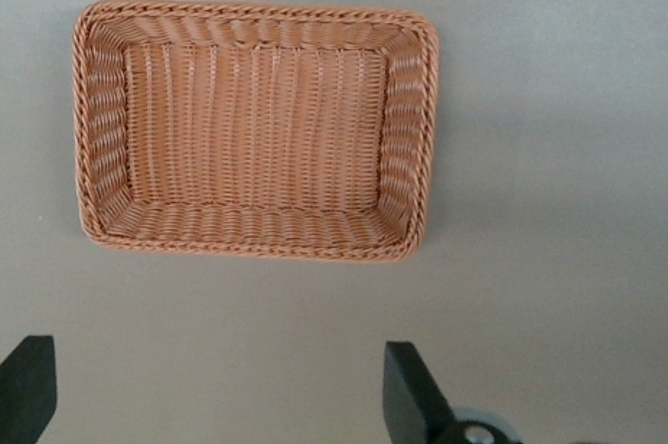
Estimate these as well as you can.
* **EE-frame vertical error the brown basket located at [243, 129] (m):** up 0.057
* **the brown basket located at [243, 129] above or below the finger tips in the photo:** above
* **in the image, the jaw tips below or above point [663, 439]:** above
